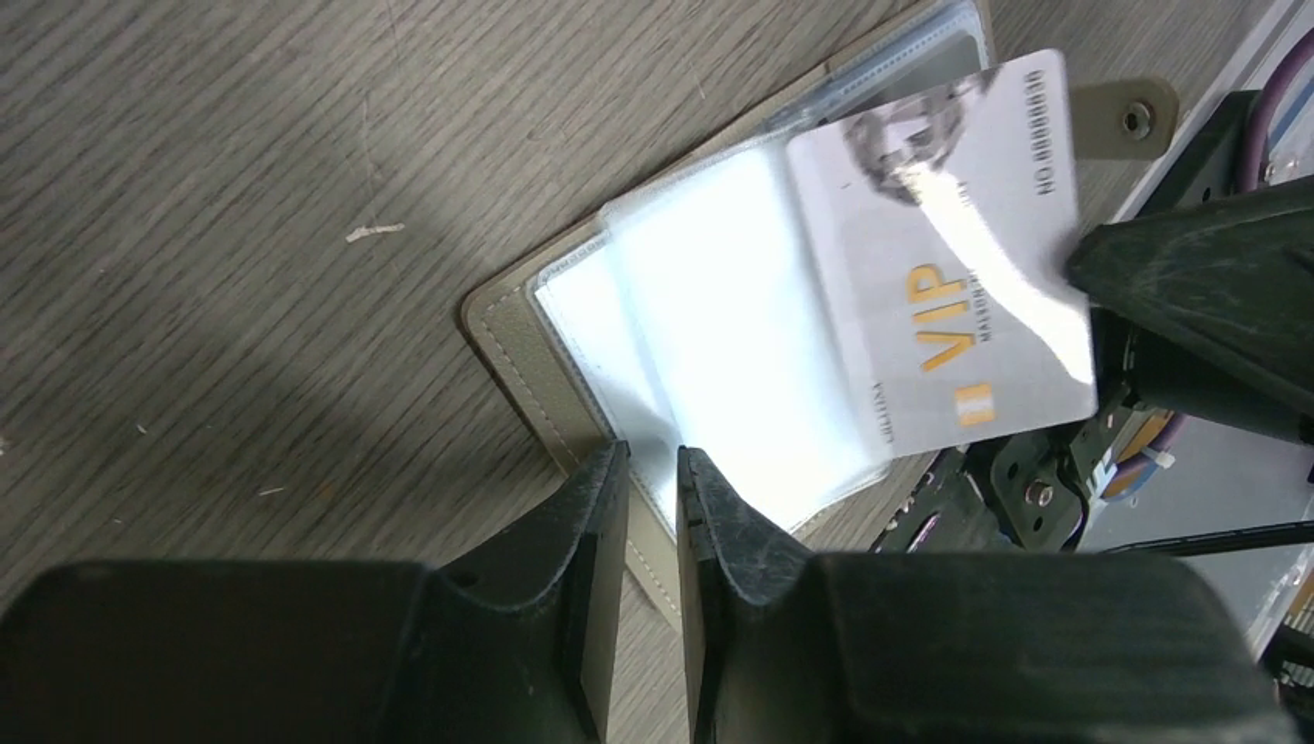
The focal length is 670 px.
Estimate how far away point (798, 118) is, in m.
0.151
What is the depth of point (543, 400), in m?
0.138
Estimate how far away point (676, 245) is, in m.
0.142
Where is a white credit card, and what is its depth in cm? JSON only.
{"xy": [933, 177], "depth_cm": 14.0}
